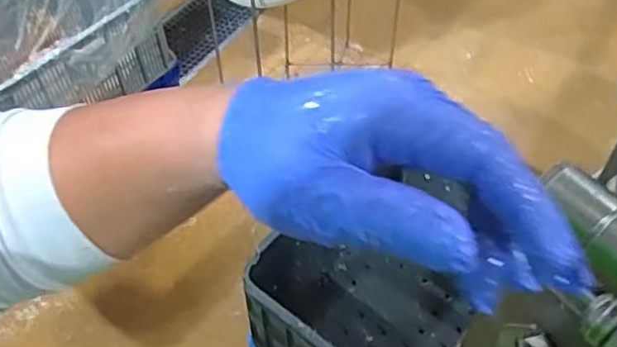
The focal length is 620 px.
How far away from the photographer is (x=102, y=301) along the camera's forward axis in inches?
59.85

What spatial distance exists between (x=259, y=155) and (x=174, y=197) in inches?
2.73

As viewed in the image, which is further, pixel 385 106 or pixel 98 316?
pixel 98 316

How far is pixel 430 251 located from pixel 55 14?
1.651 metres

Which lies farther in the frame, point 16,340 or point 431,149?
point 16,340

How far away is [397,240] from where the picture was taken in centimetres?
21.1

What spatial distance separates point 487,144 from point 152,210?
0.165 meters

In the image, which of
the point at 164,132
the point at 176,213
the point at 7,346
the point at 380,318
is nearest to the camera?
the point at 164,132

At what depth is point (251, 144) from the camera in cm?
24.6

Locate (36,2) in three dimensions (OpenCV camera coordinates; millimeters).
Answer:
(-711, -448, 1570)

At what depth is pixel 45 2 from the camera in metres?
1.592

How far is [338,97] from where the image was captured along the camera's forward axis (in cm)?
23.4

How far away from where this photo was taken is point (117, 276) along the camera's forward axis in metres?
1.531

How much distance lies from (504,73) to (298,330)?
1.444 metres

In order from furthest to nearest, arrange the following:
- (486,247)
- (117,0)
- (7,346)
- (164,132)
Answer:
(117,0)
(7,346)
(164,132)
(486,247)

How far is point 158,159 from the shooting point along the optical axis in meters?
0.278

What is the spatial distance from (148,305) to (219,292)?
0.570 ft

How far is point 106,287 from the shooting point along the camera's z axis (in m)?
1.528

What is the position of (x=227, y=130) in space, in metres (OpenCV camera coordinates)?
(-0.033, -0.017, 0.252)

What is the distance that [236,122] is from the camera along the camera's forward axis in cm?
25.1

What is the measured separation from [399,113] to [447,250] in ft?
0.167

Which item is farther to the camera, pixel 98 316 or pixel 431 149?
pixel 98 316

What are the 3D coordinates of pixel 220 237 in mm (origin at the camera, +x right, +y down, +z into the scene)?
(-226, 162, 1593)
